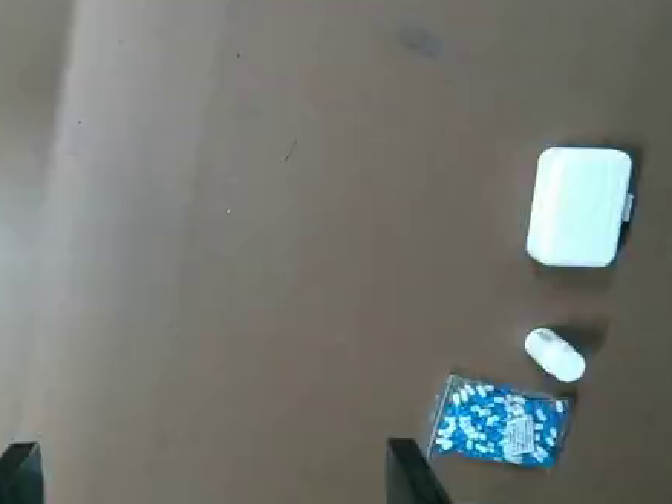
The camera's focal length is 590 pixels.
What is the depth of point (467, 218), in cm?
56.4
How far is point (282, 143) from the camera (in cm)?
54.4
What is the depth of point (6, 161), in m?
0.543
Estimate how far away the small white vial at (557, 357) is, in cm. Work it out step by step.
Real size ~ 6.1 cm
Endpoints: (528, 334), (581, 376)
Size in pixels = sqrt((581 - 528)**2 + (376 - 334)**2) = 68 px
Distance = focal length * real size / size in pixels = 590 * 6.1 / 68 = 52.9 cm
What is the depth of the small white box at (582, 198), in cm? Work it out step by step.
Real size ~ 10.7 cm
Endpoints: (573, 265), (589, 147)
Size in pixels = sqrt((589 - 573)**2 + (265 - 147)**2) = 119 px
Distance = focal length * real size / size in pixels = 590 * 10.7 / 119 = 53.1 cm
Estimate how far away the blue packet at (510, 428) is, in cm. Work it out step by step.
Real size ~ 13.9 cm
Endpoints: (436, 413), (564, 439)
Size in pixels = sqrt((564 - 436)**2 + (439 - 413)**2) = 131 px
Distance = focal length * real size / size in pixels = 590 * 13.9 / 131 = 62.6 cm
